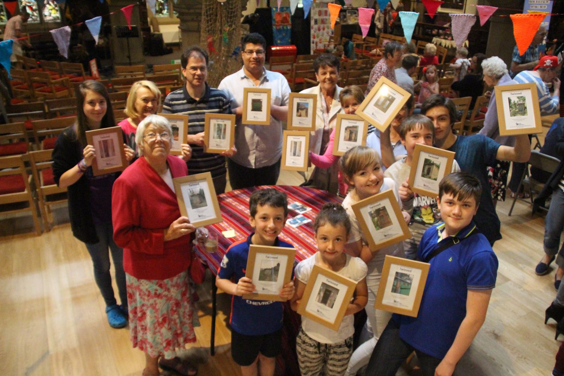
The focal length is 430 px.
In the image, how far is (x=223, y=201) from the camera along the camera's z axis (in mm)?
3207

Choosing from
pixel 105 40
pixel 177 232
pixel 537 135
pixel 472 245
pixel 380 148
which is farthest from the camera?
pixel 105 40

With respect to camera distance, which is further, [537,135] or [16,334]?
[537,135]

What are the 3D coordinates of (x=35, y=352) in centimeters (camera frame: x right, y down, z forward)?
(-169, 113, 297)

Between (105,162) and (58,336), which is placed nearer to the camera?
(105,162)

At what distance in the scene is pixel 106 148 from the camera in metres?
2.55

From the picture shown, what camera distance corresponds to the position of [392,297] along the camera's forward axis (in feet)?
6.46

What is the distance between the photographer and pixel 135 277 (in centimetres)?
234

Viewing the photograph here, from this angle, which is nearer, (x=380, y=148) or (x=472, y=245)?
(x=472, y=245)

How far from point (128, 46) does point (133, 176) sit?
1115 cm

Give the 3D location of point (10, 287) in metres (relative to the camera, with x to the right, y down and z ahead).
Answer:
(-2.27, 0.83, 3.62)

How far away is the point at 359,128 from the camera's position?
3.00 metres

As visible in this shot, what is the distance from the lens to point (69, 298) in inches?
138

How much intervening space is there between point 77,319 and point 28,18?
11214 mm

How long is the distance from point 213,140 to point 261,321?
144 cm

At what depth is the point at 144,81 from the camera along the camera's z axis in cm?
284

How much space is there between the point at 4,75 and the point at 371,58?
6883mm

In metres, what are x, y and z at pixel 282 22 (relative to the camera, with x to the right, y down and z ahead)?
(0.02, -4.50, 11.80)

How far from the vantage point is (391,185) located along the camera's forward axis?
7.71 feet

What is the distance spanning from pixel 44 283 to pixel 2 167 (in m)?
1.27

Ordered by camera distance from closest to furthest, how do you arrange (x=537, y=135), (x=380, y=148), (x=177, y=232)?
(x=177, y=232)
(x=380, y=148)
(x=537, y=135)

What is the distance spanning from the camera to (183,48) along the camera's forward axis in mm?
10680

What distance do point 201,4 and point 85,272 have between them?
16.9ft
